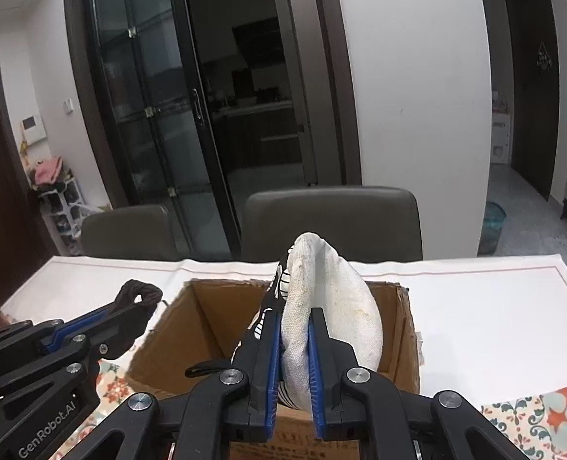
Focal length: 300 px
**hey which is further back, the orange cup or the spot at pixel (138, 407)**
I can't answer that: there isn't an orange cup in the photo.

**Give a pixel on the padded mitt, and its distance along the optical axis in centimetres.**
(332, 308), 13.3 centimeters

